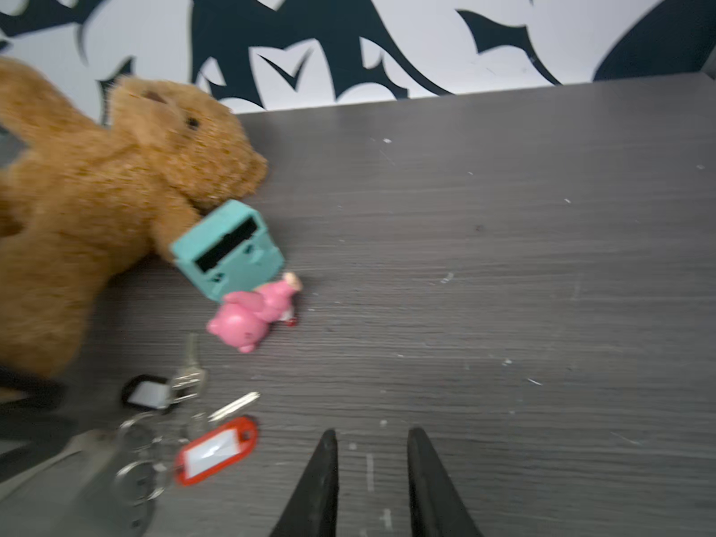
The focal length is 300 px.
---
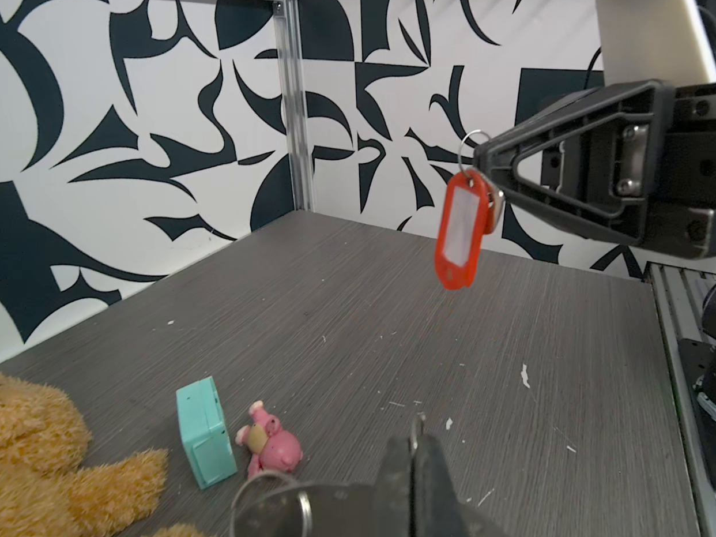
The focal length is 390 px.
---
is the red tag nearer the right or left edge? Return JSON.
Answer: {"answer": "right"}
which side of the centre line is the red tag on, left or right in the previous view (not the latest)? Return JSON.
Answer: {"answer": "left"}
